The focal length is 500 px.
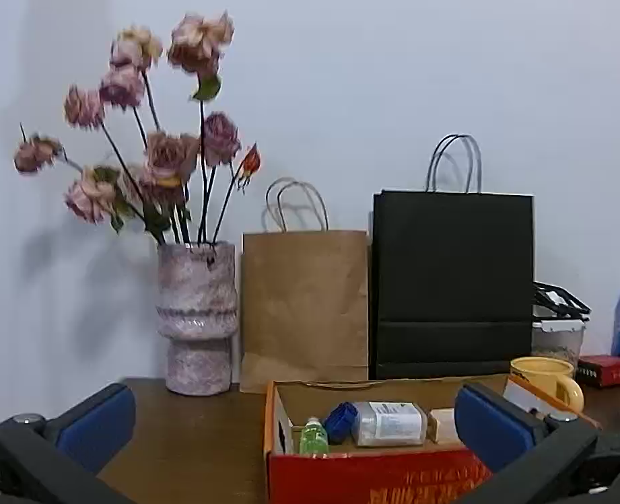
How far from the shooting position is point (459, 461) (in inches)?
15.92

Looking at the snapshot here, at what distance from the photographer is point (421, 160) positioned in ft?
2.806

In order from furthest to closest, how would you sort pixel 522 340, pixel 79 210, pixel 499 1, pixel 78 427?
pixel 499 1, pixel 522 340, pixel 79 210, pixel 78 427

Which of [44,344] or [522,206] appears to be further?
[44,344]

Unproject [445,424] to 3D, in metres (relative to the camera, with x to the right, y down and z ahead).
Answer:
(0.168, 0.213, 0.580)

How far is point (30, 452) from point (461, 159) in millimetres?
865

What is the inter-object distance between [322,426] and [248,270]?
1.048ft

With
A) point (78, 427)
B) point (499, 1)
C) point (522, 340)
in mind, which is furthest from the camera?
point (499, 1)

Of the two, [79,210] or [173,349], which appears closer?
[79,210]

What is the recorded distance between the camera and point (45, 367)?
881mm

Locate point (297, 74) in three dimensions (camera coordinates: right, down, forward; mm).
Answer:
(-20, -316, 855)

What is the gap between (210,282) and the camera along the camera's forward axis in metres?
0.751

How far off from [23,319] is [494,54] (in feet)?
3.429

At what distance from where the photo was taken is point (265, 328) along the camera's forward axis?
811 mm

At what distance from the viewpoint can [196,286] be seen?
2.436 feet

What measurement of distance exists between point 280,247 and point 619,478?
0.760 metres

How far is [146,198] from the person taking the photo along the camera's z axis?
2.466ft

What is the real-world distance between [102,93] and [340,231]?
421 mm

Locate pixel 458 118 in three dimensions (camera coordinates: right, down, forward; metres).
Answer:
(0.266, -0.240, 0.852)

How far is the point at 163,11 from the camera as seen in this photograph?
2.809 feet

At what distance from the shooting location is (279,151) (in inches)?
33.84

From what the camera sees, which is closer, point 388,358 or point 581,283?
point 388,358

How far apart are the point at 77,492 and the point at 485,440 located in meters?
0.096
